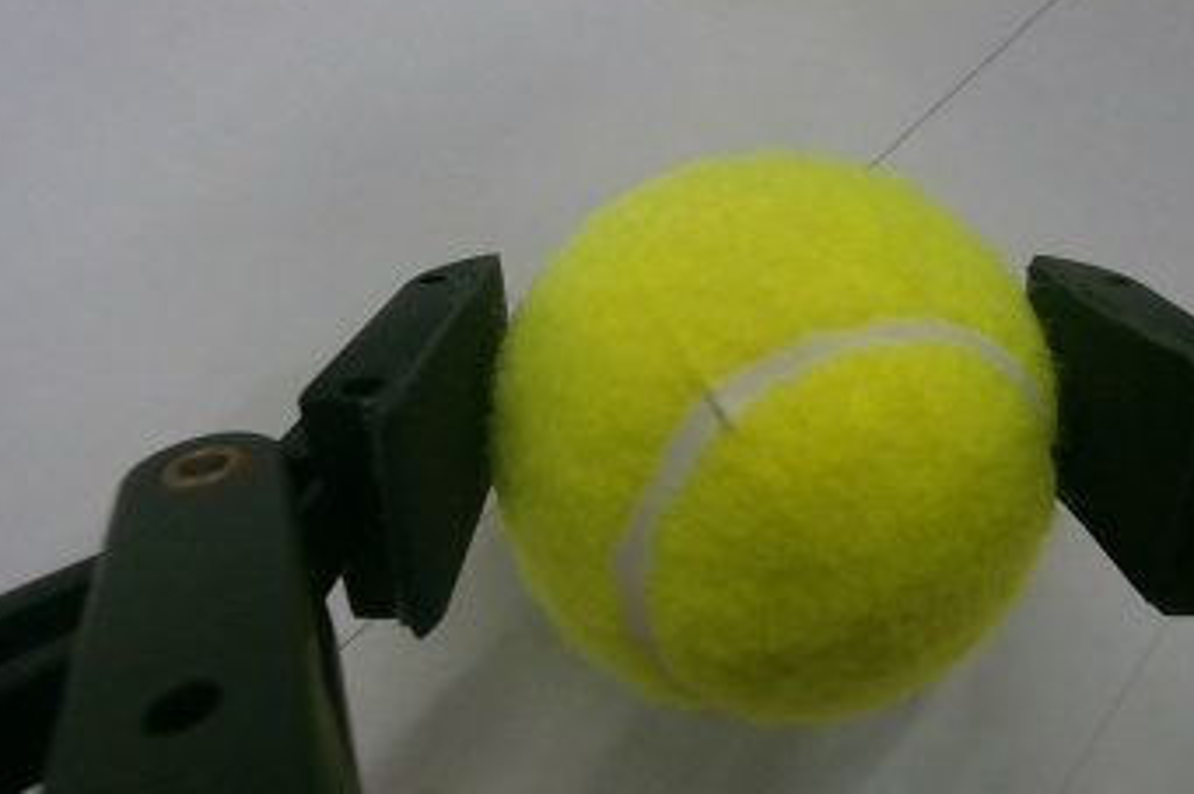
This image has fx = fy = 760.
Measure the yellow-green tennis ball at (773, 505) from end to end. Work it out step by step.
Actual size ≈ 5.4 cm
Edge pixels: (773, 155), (773, 718)
Size in the image = 718 - 155 = 563 px
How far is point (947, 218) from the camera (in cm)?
7.5
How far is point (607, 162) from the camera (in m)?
0.145
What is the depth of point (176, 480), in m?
0.068
